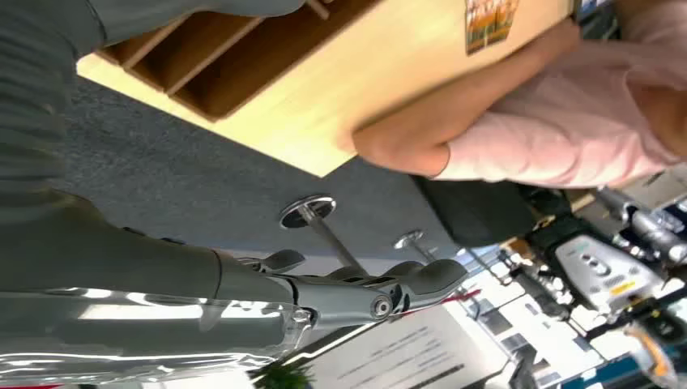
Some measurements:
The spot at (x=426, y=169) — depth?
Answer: Depth: 0.487 meters.
